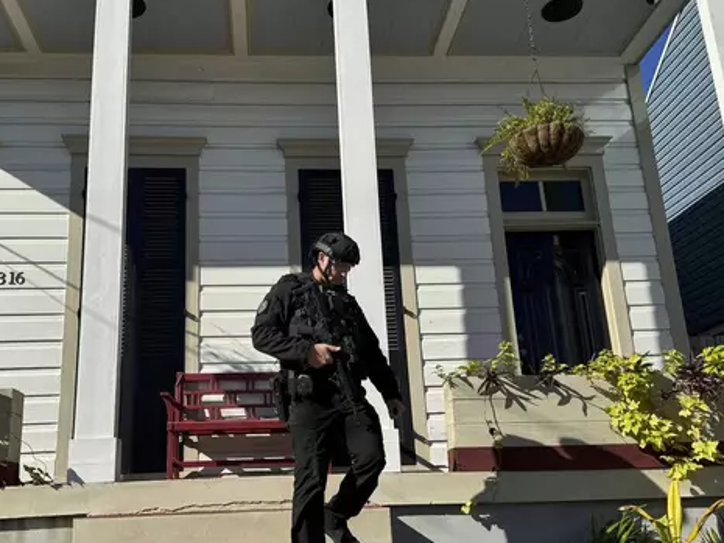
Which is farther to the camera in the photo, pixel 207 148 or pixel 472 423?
pixel 207 148

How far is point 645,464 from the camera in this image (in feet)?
13.8

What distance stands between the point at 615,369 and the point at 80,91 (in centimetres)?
483

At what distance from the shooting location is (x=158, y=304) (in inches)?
238

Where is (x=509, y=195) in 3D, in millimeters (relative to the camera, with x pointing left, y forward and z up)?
(-1314, 6837, 679)

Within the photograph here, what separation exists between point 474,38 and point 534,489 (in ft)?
13.5

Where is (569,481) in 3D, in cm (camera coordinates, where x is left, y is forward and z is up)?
(-111, 410, -113)

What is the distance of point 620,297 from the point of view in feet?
21.3

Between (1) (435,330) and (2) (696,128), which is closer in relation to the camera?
(1) (435,330)

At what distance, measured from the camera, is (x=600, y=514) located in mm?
4106

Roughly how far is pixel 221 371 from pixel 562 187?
3435mm

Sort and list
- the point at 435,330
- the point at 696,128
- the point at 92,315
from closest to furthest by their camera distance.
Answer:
the point at 92,315 < the point at 435,330 < the point at 696,128

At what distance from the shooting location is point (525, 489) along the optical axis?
13.3 ft

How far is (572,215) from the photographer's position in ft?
22.2

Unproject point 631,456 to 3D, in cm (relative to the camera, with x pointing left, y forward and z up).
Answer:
(-147, 420, -101)

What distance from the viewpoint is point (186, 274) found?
6.12 metres

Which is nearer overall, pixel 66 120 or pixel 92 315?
pixel 92 315

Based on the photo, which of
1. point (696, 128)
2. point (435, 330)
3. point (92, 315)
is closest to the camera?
point (92, 315)

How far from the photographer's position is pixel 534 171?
22.5 ft

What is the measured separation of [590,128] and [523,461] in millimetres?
3811

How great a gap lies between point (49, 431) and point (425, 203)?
3569mm

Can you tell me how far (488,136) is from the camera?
22.2 ft

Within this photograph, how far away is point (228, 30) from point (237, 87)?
51cm
